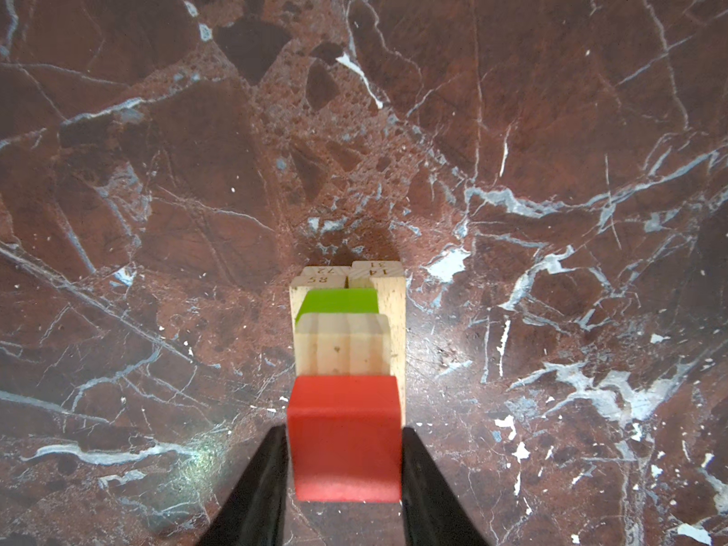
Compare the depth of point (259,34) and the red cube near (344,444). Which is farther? point (259,34)
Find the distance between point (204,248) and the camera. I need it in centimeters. Looks like 15.7 cm.
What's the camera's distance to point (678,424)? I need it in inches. I'd say 7.4 in.
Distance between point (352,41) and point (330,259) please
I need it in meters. They're about 0.091 m apart.
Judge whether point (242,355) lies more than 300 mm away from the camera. No.
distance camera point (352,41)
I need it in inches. Its depth is about 5.2 in.
